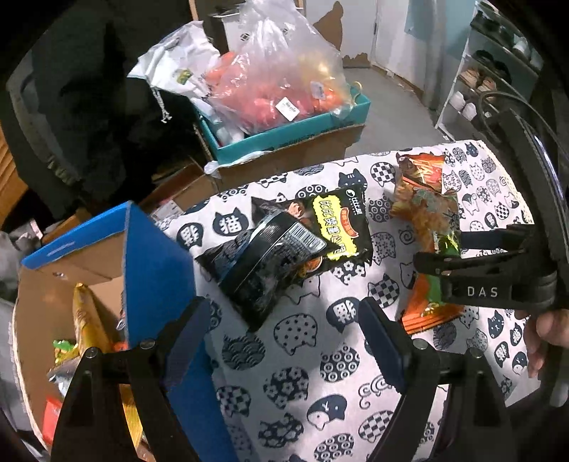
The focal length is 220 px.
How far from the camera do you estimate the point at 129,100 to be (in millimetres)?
307

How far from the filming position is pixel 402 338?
0.073 metres

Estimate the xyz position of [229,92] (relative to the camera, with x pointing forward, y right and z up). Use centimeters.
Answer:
(24.0, -7.3, 19.9)

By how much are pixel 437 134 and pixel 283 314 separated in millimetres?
1299

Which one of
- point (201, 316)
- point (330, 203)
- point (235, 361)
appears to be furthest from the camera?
point (330, 203)

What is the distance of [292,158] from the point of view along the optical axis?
422 millimetres

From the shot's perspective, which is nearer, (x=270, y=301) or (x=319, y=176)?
(x=270, y=301)

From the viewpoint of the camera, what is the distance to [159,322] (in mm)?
120

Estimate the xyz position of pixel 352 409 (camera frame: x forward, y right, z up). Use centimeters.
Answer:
(15.5, 6.7, -16.4)

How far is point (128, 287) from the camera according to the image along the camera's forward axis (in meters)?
0.098

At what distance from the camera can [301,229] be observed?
17.2 cm

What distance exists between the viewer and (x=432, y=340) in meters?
0.183

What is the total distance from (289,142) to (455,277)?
0.356m

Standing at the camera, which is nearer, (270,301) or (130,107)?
(270,301)

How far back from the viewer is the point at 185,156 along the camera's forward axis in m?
0.599

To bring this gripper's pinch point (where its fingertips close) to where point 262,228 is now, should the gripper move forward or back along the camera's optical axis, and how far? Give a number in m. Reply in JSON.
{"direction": "forward", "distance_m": 0.035}

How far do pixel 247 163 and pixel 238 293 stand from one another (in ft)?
0.906

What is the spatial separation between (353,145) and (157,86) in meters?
0.779

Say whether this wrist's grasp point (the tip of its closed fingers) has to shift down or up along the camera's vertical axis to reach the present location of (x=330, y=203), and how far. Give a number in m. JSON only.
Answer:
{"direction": "up", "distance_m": 0.071}

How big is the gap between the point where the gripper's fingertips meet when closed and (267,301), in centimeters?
5.3

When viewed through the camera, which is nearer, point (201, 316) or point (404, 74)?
point (201, 316)

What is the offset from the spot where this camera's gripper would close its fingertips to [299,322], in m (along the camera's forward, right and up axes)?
(0.065, 0.016, -0.044)

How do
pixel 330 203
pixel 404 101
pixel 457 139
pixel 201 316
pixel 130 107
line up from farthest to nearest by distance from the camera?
1. pixel 404 101
2. pixel 457 139
3. pixel 130 107
4. pixel 330 203
5. pixel 201 316

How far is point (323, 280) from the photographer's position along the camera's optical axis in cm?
21.7

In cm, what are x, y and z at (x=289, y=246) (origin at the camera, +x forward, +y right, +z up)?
(16.6, 0.5, -0.5)

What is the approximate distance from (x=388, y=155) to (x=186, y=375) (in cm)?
34.3

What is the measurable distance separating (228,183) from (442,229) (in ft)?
1.221
